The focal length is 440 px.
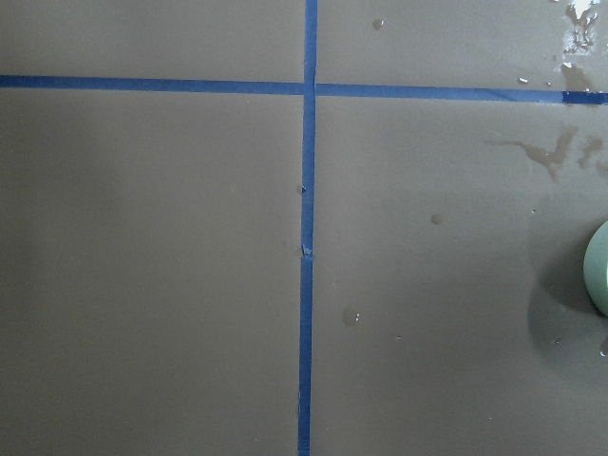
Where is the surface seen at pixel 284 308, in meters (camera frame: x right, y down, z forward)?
(-0.016, 0.063, 0.360)

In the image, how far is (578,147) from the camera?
0.37 meters

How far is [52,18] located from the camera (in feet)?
1.15

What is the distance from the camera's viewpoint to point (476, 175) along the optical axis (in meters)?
0.36

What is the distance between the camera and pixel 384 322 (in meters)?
0.36

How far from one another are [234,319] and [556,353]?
0.27 meters

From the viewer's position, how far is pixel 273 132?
0.36 metres

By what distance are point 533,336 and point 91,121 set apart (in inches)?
15.80

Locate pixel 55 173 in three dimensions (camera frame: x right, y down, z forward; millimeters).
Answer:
(-198, -46, 351)

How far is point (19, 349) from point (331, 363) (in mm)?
250

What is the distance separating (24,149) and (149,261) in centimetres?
13.3

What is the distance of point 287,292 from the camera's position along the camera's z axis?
1.180 ft

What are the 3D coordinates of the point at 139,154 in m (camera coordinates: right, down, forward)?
(-0.132, -0.061, 0.354)

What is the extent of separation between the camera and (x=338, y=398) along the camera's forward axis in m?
0.36

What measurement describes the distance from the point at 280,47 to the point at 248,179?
0.11 meters

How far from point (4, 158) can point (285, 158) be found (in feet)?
0.73

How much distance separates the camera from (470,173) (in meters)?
0.36

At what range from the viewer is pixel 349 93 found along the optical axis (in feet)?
1.18
